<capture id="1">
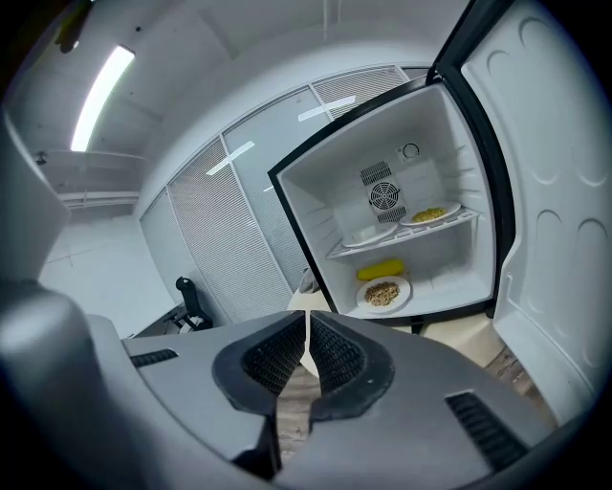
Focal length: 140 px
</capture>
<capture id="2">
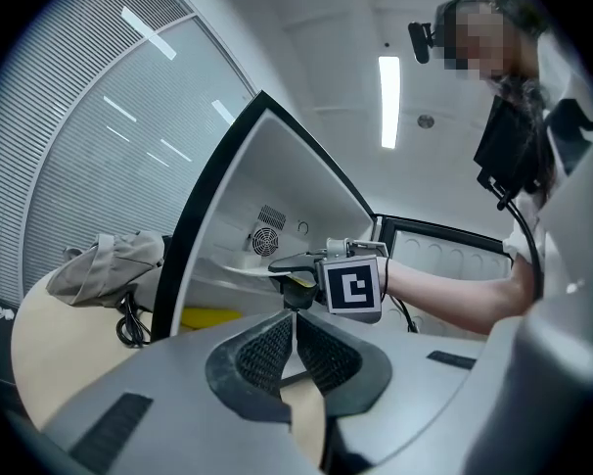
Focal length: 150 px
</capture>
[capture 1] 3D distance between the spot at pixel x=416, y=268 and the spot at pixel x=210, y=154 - 2058mm
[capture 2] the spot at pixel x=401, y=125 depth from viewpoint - 1634mm
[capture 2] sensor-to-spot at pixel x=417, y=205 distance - 2132mm
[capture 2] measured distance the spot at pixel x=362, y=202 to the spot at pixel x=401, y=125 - 2515mm
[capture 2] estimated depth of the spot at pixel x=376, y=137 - 2025mm
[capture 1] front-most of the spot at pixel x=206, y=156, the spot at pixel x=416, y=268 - the spot at pixel x=416, y=268
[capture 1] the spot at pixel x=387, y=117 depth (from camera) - 193mm
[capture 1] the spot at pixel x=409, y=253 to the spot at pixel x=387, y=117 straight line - 375mm
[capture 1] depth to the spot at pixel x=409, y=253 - 397mm
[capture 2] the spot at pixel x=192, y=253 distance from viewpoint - 128mm
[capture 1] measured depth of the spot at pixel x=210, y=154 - 1325mm
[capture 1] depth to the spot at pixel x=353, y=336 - 63mm
